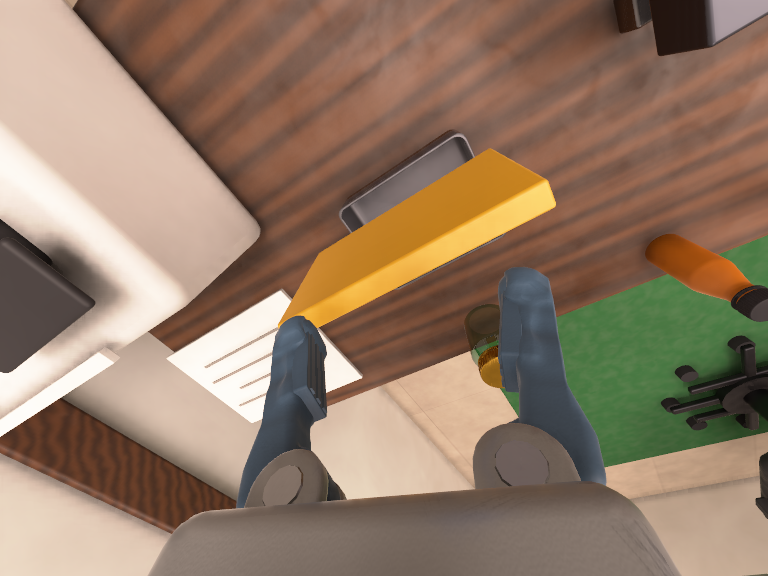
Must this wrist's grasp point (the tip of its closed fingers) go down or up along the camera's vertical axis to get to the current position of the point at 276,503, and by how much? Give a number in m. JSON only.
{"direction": "down", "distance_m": 0.035}

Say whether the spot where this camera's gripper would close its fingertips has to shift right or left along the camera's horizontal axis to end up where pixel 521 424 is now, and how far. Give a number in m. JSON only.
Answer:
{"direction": "right", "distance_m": 0.020}

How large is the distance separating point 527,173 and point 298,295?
0.478 feet

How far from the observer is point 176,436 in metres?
0.705

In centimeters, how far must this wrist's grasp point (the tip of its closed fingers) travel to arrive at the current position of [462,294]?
32.4

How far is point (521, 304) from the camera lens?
9.3 cm

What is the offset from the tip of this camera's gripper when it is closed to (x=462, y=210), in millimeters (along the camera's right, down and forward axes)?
(30, -49, 25)

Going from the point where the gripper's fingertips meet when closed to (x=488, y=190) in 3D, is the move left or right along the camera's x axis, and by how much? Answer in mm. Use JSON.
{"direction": "right", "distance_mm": 43}

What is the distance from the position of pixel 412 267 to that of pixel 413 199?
8.7cm

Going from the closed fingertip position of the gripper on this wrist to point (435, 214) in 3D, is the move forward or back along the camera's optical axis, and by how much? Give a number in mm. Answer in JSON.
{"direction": "forward", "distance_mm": 43}

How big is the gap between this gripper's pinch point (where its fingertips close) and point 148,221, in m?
0.249

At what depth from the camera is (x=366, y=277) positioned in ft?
0.503

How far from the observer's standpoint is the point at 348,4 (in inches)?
10.79

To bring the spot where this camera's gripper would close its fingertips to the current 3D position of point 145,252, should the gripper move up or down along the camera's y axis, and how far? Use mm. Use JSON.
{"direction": "up", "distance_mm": 39}

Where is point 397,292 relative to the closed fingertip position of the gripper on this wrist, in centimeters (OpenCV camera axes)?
(1.1, -0.4, 31.2)

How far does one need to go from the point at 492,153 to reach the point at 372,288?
12.0 cm

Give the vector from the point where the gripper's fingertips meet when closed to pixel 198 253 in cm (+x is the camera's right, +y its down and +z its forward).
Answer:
(-18.0, -4.3, 15.6)

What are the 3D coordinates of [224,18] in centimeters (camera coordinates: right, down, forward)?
(-15.1, -25.6, 28.5)

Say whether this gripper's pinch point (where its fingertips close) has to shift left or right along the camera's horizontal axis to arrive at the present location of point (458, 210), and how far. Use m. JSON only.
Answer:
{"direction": "right", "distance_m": 0.029}

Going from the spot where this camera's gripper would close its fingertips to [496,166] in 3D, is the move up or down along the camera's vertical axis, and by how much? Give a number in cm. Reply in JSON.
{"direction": "up", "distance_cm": 7.9}
